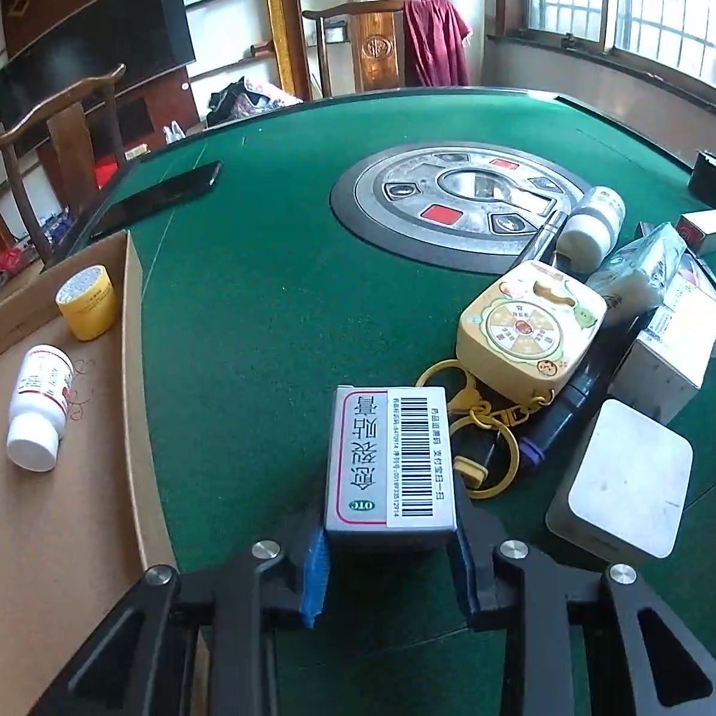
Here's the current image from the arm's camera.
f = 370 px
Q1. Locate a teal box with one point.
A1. No teal box in view, so I can't say.

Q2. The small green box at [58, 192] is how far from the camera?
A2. The camera can't see the small green box from here.

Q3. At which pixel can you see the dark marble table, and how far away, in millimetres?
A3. I can't tell, because I don't see any dark marble table.

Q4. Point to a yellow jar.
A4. [86, 301]

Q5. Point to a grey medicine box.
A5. [391, 457]

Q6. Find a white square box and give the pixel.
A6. [625, 478]

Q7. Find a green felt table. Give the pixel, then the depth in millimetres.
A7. [250, 337], 178 millimetres

